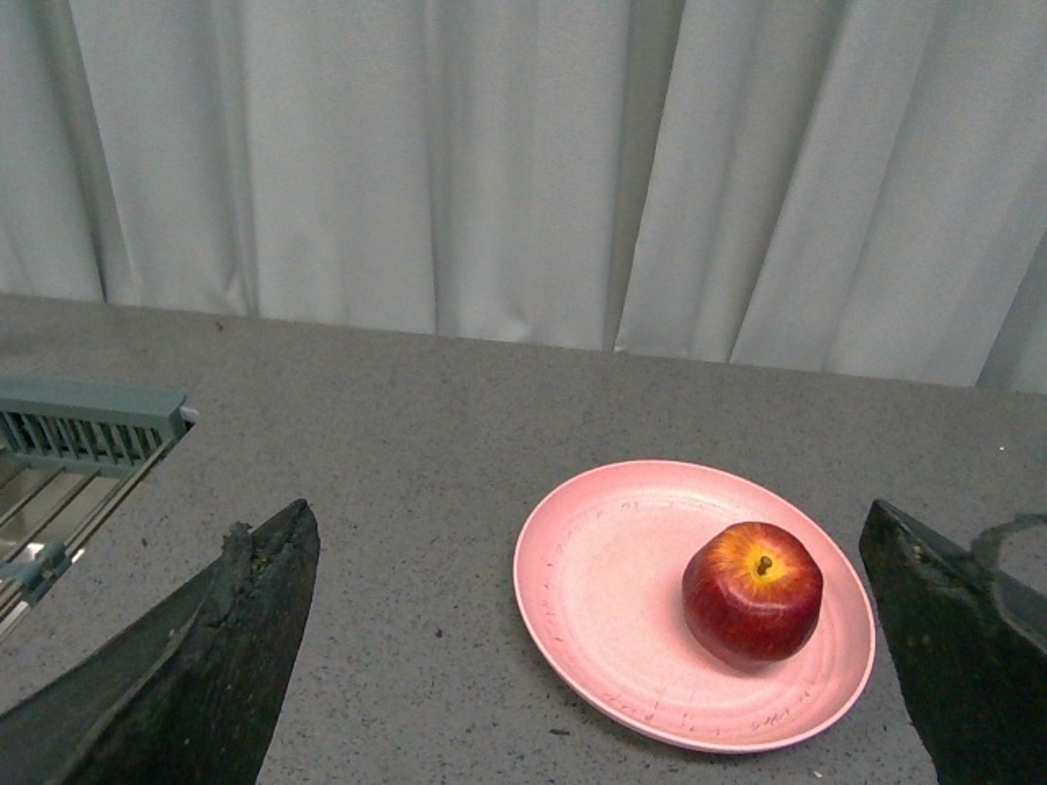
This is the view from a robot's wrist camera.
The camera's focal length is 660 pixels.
Before the grasp: does the apple fit within a 8 inches grip aperture? Return a boolean.
true
So how far is the grey-green slatted rack located at (82, 422) from the apple located at (753, 594)? In inches, please. Reply in plain English.
That's roughly 24.0 inches.
Seen from the camera, which is farther off, the plate or the grey-green slatted rack? Reply in plain English.
That's the grey-green slatted rack.
